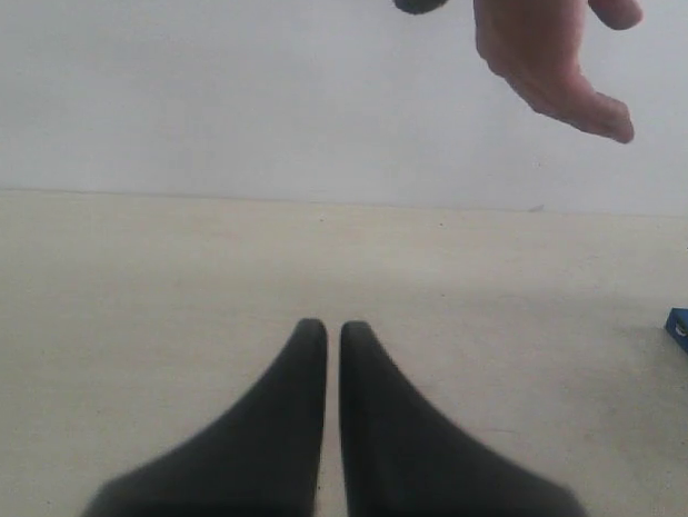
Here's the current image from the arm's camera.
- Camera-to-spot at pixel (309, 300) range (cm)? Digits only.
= 49.2
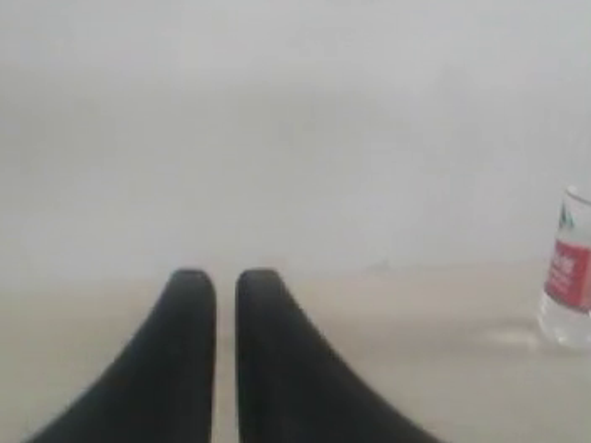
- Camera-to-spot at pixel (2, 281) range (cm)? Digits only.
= 65.8
